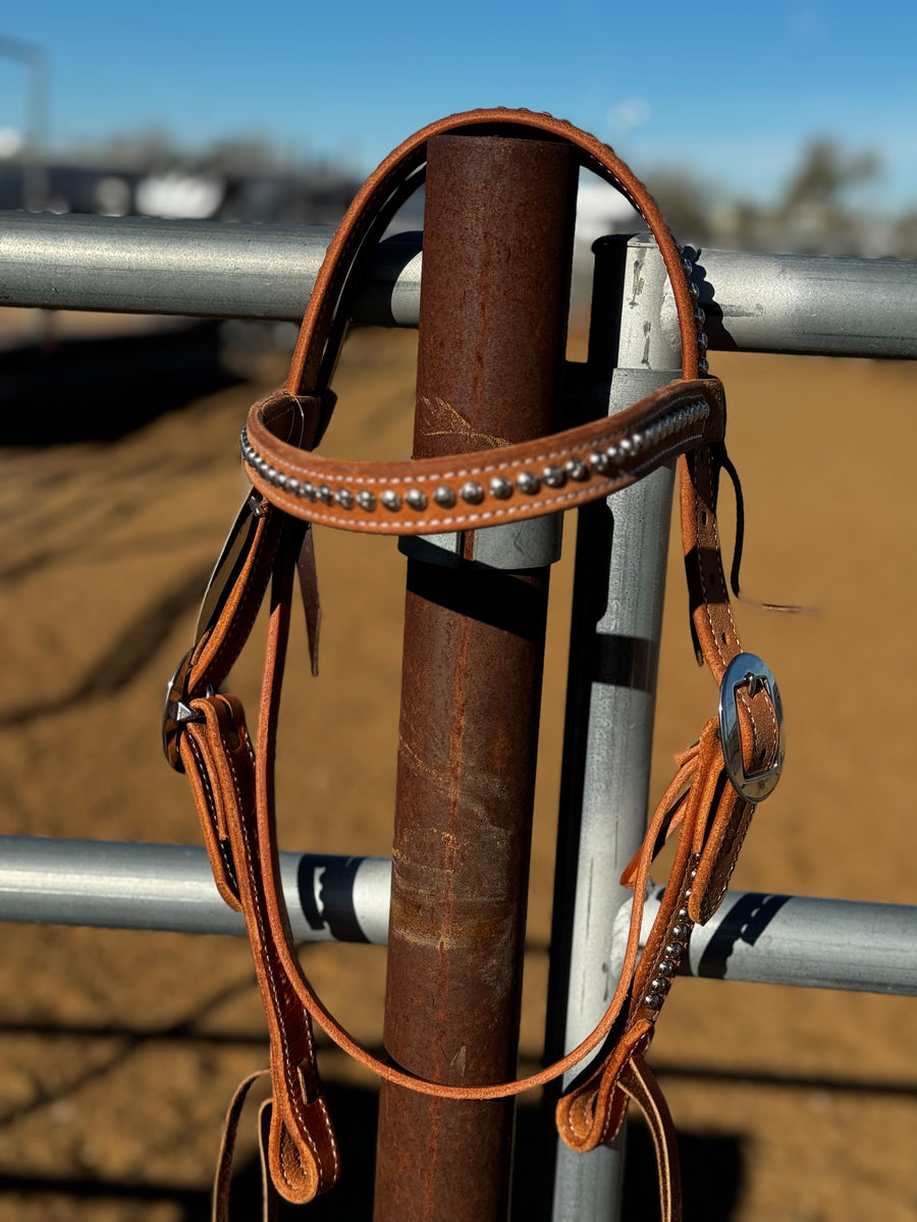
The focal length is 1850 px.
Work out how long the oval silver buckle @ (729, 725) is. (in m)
0.061 m.
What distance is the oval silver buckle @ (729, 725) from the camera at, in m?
0.756 m.
